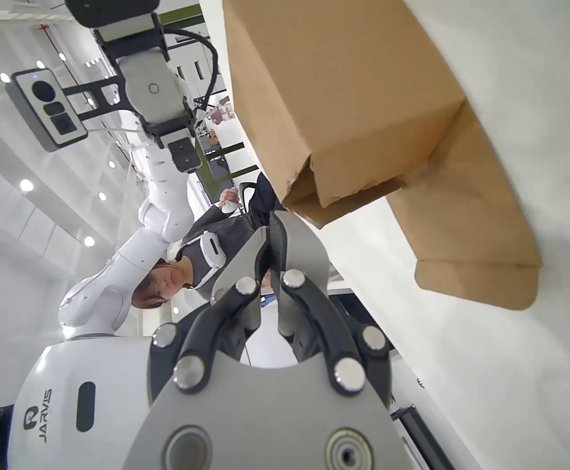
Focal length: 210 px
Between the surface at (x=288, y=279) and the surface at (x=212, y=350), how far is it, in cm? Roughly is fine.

3

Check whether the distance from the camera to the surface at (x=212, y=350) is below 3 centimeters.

no

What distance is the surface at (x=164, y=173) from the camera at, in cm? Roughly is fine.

39

